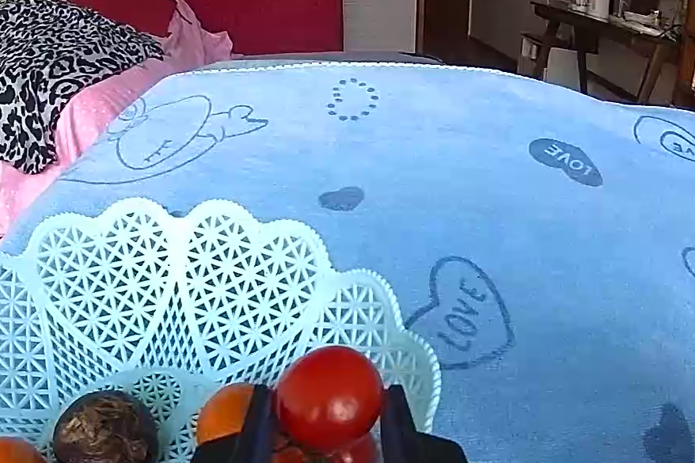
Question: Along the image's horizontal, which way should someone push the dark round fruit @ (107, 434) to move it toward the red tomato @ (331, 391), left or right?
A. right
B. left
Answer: A

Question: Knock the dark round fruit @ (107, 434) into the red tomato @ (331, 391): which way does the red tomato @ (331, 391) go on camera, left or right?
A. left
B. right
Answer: B

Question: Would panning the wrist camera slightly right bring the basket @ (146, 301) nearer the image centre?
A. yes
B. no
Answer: B

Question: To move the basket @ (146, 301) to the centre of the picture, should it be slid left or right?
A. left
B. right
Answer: B

